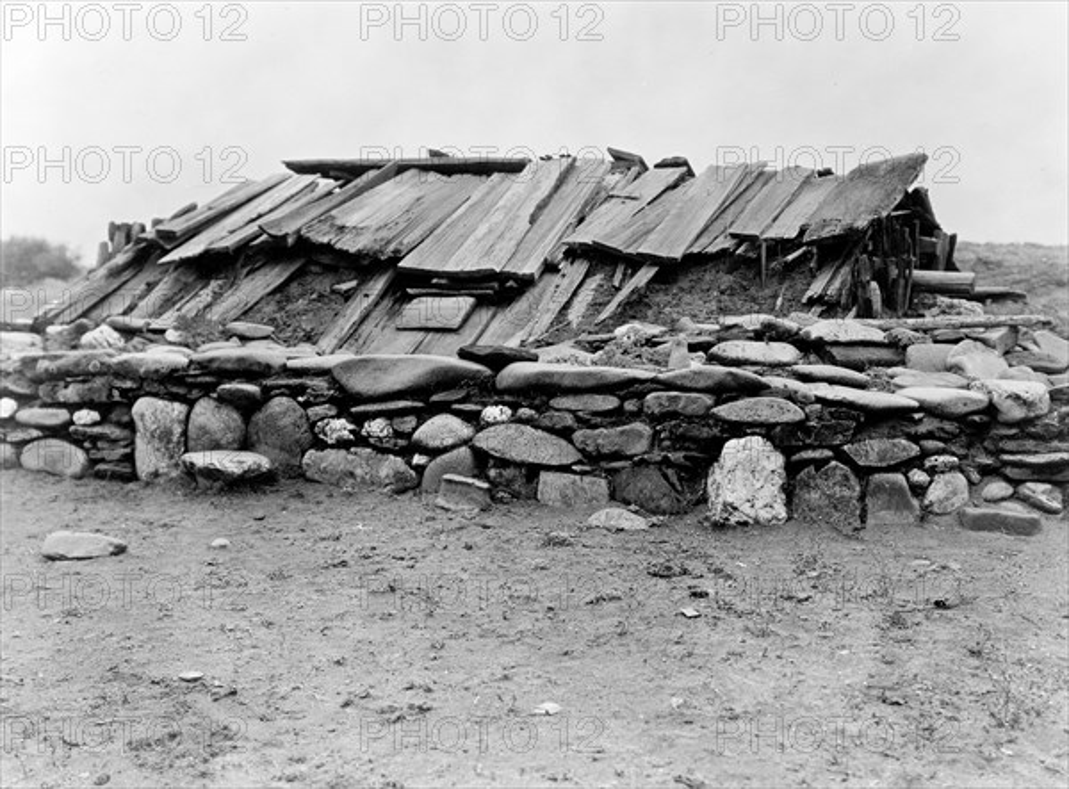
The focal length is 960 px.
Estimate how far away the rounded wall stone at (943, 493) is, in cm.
606.2
